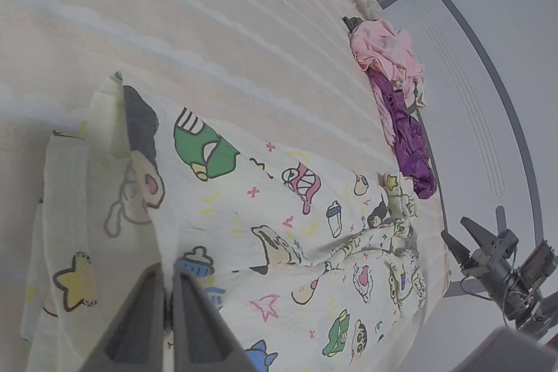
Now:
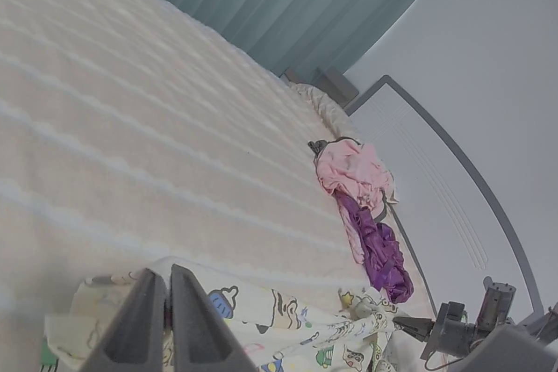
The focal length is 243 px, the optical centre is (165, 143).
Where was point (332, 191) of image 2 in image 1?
[366, 68]
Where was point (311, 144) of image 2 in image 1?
[345, 19]
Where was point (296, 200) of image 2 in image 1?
[332, 61]
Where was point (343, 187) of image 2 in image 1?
[378, 64]
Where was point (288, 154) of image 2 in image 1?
[323, 19]
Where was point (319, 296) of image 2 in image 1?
[356, 158]
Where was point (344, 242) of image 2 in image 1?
[376, 119]
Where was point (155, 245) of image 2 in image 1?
[186, 56]
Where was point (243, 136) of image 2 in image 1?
out of view
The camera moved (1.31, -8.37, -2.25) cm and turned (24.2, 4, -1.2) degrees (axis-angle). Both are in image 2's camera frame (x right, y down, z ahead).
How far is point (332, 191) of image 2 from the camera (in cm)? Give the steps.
In image 1: (366, 68)
Lens distortion: too large to triangulate
Estimated depth ≈ 54.4 cm
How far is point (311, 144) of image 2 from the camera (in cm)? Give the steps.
In image 1: (345, 19)
Lens distortion: too large to triangulate
Estimated depth ≈ 69.5 cm
